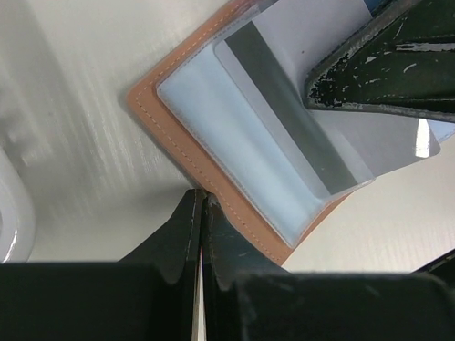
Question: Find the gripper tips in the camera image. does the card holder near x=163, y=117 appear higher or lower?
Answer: higher

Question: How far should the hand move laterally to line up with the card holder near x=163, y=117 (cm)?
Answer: 1.5 cm to the left

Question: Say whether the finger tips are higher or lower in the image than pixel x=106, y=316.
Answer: higher

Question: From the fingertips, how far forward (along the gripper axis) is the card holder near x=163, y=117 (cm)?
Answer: 2.0 cm

